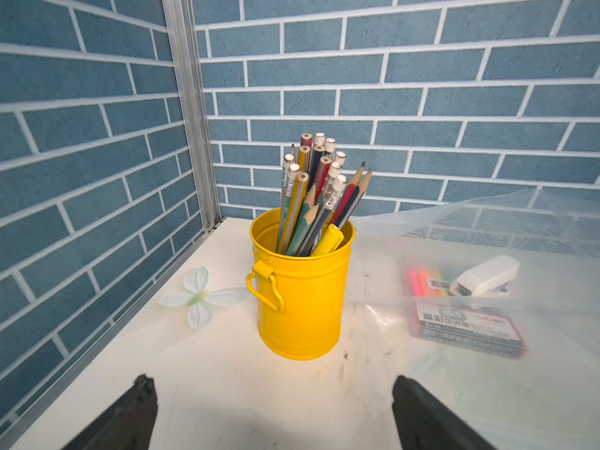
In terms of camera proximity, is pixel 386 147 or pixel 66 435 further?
pixel 386 147

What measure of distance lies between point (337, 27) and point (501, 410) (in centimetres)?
42.0

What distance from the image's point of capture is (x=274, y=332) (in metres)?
0.230

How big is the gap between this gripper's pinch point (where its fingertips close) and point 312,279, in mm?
107

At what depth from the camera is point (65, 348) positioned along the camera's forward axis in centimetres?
25.9

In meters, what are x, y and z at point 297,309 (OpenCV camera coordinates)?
(-0.003, 0.067, 0.208)

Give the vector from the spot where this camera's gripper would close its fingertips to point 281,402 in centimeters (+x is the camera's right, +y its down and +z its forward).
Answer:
(-0.6, 8.5, 11.3)

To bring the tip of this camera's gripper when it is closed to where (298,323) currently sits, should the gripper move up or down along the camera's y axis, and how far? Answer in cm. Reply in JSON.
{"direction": "down", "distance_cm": 2.5}

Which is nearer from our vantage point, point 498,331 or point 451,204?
point 498,331

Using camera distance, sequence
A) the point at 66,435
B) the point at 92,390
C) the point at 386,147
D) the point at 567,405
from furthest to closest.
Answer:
the point at 386,147 > the point at 567,405 > the point at 92,390 > the point at 66,435

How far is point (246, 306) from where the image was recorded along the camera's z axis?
11.66 inches

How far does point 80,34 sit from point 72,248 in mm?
221

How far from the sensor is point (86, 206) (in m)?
0.276

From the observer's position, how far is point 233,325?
0.270 meters

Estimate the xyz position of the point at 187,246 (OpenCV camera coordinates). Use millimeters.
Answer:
(-227, 43, 482)

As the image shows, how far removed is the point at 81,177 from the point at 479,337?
0.460 m

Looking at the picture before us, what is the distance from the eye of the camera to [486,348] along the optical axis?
26.0 cm

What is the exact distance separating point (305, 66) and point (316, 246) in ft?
0.931

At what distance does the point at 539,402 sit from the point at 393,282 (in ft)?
0.511

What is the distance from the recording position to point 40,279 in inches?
9.10

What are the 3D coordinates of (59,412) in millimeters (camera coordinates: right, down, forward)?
(-203, 148, 183)

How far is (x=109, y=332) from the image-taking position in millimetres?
264

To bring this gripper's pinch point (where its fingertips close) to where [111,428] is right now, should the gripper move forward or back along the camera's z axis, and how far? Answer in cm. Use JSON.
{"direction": "back", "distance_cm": 3.2}

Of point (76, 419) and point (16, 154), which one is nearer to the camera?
point (76, 419)

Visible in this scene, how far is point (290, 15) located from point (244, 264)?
0.325 metres

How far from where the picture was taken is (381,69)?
0.364 m

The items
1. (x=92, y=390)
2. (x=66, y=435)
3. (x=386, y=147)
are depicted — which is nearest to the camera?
(x=66, y=435)
